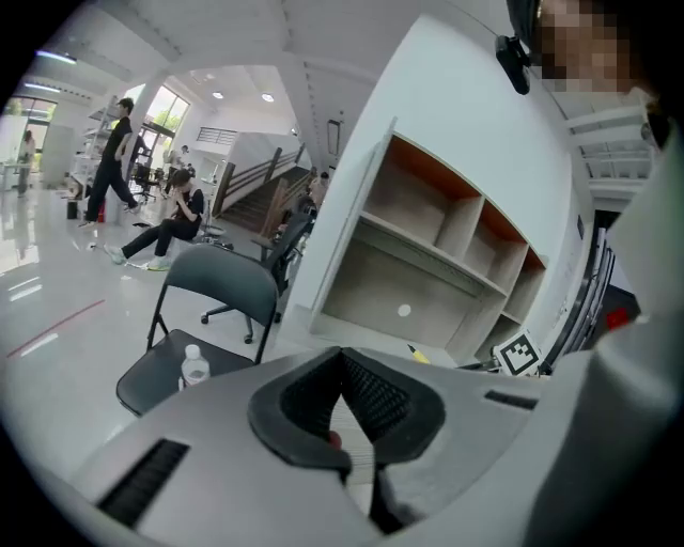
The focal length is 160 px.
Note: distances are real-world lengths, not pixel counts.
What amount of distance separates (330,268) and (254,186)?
15.903ft

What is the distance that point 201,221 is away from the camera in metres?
1.549

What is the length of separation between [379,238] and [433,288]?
11.20 inches

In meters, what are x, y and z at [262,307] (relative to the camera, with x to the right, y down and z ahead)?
(-0.264, 0.120, 0.502)

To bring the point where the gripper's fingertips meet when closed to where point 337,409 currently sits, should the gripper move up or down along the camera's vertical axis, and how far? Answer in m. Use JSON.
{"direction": "down", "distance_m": 0.185}

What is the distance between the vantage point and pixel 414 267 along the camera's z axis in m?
0.521

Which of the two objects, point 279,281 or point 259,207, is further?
point 259,207

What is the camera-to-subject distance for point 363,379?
0.078m

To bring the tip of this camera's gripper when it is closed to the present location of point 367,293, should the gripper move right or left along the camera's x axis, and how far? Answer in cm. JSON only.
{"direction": "right", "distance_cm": 7.9}

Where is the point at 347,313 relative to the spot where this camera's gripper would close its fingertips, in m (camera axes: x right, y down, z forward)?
(0.015, 0.094, 0.440)

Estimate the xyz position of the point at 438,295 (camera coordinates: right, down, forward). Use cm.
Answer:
(36.9, 9.1, 55.4)

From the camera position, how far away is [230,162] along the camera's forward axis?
2.764 m

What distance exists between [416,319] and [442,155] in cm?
60.4

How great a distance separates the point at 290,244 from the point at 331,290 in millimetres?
645

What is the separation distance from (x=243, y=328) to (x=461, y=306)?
4.720 feet

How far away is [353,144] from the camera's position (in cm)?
41.1

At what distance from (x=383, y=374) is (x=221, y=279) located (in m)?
0.594

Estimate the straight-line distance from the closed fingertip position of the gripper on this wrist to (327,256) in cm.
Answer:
40.0

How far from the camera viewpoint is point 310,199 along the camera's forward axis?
1058 millimetres

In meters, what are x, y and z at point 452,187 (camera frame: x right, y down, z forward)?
(0.335, -0.253, 0.396)

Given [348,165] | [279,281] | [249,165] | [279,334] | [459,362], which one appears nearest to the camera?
[279,334]

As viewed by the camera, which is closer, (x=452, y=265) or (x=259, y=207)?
(x=452, y=265)

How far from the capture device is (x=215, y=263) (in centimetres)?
47.9

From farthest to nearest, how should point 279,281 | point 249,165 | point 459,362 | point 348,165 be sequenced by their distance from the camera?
point 249,165, point 279,281, point 459,362, point 348,165

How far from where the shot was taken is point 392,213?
47.2 cm

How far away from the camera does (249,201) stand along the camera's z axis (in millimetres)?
3609

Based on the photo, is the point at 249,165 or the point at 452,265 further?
the point at 249,165
